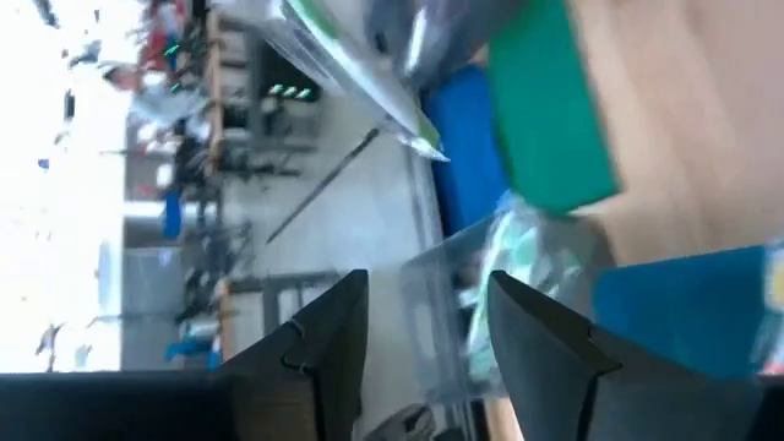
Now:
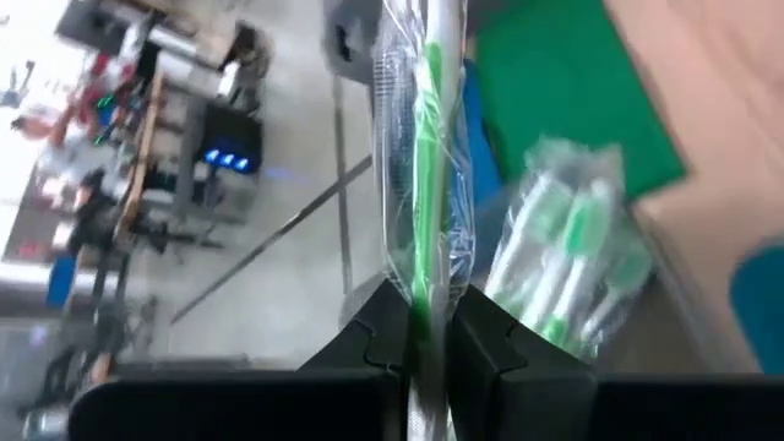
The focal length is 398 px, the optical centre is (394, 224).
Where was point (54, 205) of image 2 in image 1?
[150, 148]
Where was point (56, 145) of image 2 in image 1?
[140, 93]
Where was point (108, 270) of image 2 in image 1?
[207, 200]
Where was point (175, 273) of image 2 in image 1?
[262, 199]
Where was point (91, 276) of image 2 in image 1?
[194, 207]
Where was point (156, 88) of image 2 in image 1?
[213, 28]
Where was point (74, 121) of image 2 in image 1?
[149, 69]
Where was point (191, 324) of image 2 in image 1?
[283, 243]
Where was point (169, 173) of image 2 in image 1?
[240, 110]
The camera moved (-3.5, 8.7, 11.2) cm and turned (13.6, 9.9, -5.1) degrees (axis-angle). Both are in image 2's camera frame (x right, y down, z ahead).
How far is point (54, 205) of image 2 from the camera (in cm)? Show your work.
In image 1: (150, 148)
Lens distortion: small
Corrected for the turn = (150, 148) rotated by (-13.6, -9.9, 5.1) degrees = (56, 213)
Shift in y = 213 − 205 = 8 px, too small to triangulate
Depth ≈ 317.0 cm
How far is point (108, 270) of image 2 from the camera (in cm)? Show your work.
In image 1: (207, 200)
Lens distortion: small
Corrected for the turn = (207, 200) rotated by (-13.6, -9.9, 5.1) degrees = (111, 276)
Shift in y = 276 − 270 = 6 px, too small to triangulate
Depth ≈ 356.1 cm
